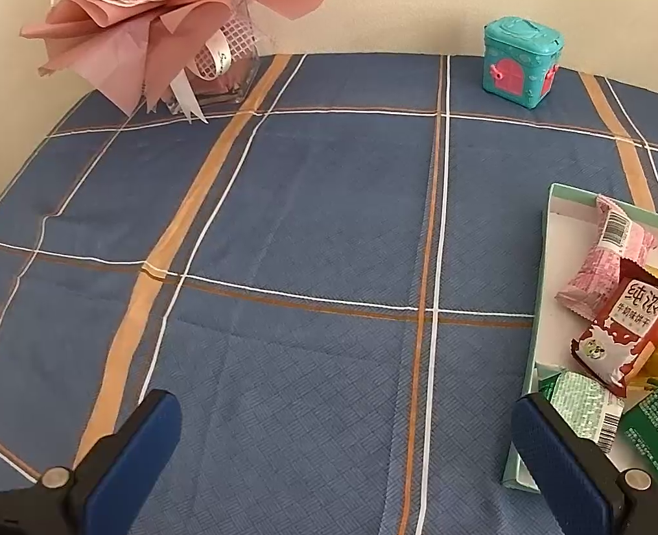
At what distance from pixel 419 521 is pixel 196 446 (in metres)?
0.15

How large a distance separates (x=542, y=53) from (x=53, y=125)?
84.4cm

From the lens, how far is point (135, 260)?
339 millimetres

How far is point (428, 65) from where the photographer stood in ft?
1.53

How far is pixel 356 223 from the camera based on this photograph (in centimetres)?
32.6

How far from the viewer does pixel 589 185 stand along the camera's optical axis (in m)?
0.31

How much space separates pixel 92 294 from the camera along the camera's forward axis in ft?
1.06

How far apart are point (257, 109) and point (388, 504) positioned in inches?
16.96

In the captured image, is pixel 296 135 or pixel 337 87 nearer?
pixel 296 135

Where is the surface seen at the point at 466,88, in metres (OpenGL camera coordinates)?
(0.163, 0.216, -0.423)

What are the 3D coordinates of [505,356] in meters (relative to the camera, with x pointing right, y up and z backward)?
(0.118, -0.059, -0.244)

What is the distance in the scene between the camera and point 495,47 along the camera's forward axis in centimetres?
36.4

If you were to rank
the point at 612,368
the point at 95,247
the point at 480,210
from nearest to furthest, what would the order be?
the point at 612,368, the point at 480,210, the point at 95,247

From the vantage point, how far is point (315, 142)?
15.43 inches

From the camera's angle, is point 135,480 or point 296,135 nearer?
point 135,480

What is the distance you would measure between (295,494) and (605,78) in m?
0.62

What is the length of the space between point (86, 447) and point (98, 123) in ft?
1.62

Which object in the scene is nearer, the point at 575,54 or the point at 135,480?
the point at 135,480

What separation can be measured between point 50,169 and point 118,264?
297 millimetres

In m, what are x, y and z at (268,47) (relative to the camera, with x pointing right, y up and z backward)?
(-0.093, 0.329, -0.527)

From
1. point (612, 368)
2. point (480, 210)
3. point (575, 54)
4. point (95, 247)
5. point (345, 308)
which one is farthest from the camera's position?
point (575, 54)

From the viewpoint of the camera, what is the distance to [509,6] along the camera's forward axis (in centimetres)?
39.8

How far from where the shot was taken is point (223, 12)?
28.0 centimetres
